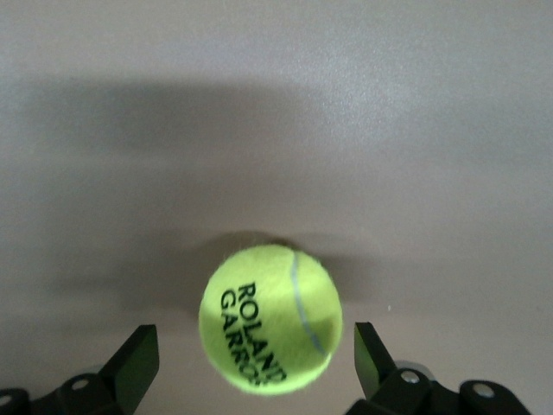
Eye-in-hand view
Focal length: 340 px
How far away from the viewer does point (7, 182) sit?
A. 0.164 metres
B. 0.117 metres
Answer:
A
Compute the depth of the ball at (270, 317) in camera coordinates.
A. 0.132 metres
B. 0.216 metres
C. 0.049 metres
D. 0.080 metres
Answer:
A
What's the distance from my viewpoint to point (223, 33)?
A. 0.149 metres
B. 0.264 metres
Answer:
A
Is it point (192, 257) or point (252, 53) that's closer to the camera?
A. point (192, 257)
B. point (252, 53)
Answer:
B
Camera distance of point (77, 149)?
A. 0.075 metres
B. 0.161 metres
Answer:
B
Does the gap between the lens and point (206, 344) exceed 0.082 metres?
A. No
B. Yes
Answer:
B
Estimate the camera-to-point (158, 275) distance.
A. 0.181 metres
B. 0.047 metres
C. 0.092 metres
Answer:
A
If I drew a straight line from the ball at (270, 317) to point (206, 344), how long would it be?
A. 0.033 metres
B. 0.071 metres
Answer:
A
